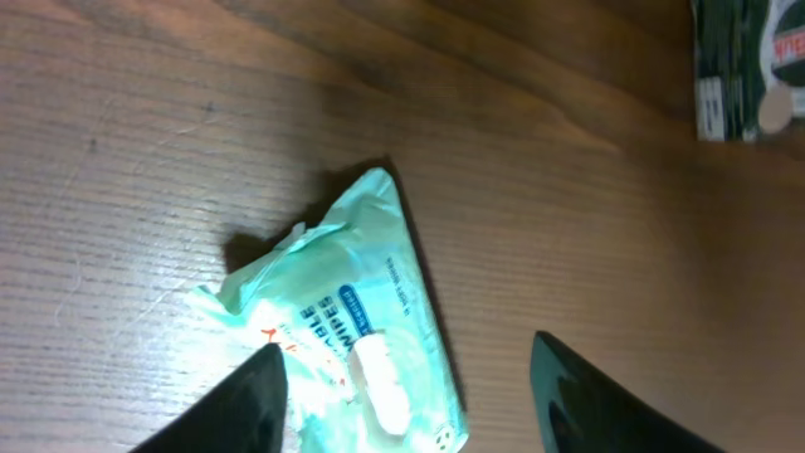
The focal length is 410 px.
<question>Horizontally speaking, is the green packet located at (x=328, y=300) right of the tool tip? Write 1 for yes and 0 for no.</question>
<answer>0</answer>
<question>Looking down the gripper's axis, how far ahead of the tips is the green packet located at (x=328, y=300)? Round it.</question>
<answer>3cm</answer>
